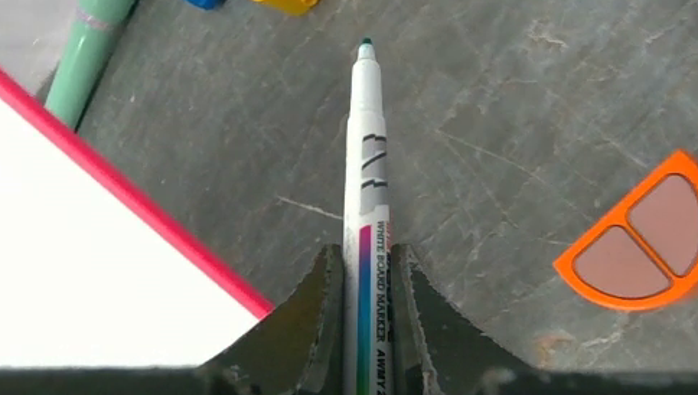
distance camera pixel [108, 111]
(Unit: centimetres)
57.8 cm.
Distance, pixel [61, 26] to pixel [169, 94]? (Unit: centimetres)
24.0 cm.
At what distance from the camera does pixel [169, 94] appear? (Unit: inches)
20.0 in.
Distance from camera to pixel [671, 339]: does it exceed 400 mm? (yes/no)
No.
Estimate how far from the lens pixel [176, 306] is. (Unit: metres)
0.226 m.
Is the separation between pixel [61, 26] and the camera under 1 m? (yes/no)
Yes.
